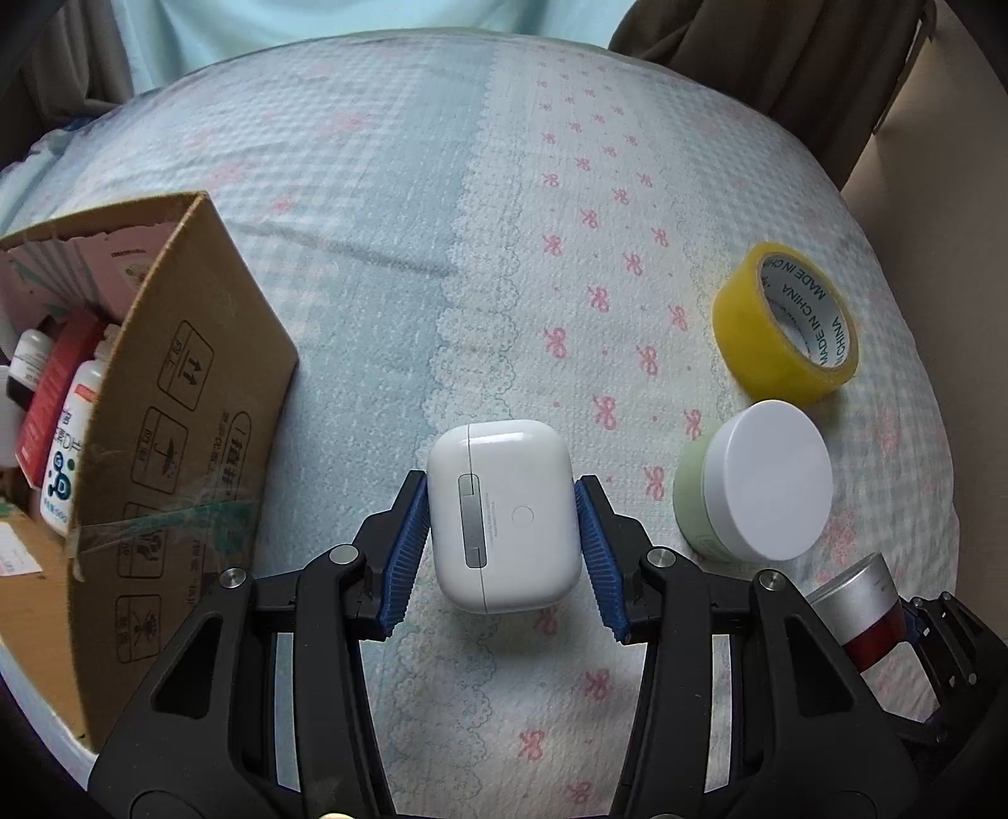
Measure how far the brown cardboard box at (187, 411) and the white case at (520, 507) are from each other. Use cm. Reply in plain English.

I'd say 10.1 centimeters.

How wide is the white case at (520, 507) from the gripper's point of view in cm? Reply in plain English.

Approximately 4.0 centimeters.

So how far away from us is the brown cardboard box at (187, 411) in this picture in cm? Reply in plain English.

It's 8.4 centimeters away.

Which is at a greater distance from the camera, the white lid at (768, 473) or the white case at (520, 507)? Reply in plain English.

I'd go with the white lid.

